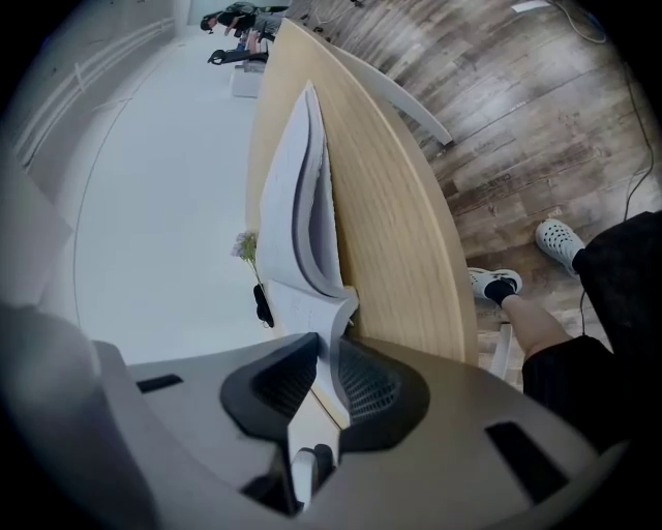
For this image, determine the depth of the point at (x=379, y=276).
a. 47 mm
b. 179 mm
c. 92 mm
d. 24 mm
-> c
The point at (x=204, y=239) vs the book near (x=299, y=208), which is nearer the lens?
a. the point at (x=204, y=239)
b. the book near (x=299, y=208)
-> b
Which is at a greater distance from the camera, the point at (x=202, y=212) or the point at (x=367, y=177)?
a. the point at (x=367, y=177)
b. the point at (x=202, y=212)
-> b
Is the point at (x=420, y=299) in excess of 200 mm from the lens?
a. Yes
b. No
-> b
Depth estimate for the point at (x=398, y=193), please.
a. 39 mm
b. 23 mm
c. 66 mm
d. 112 mm
-> c
what is distance of the point at (x=237, y=253) to the camera
a. 332 mm
b. 569 mm
c. 194 mm
-> b
